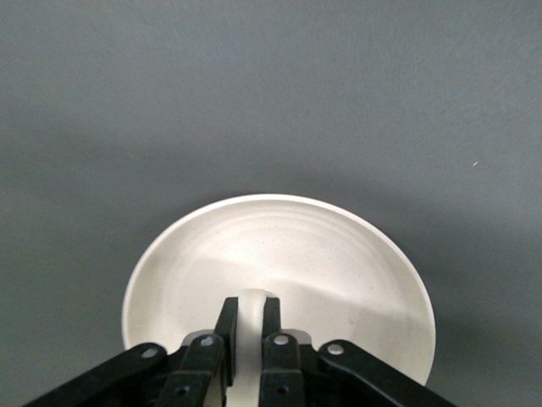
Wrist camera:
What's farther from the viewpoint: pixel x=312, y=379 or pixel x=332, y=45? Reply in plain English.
Pixel x=332, y=45 is further away.
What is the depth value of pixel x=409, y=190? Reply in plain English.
Approximately 198 millimetres.
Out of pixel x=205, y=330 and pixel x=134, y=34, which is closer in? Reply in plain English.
Pixel x=205, y=330 is the nearer one.
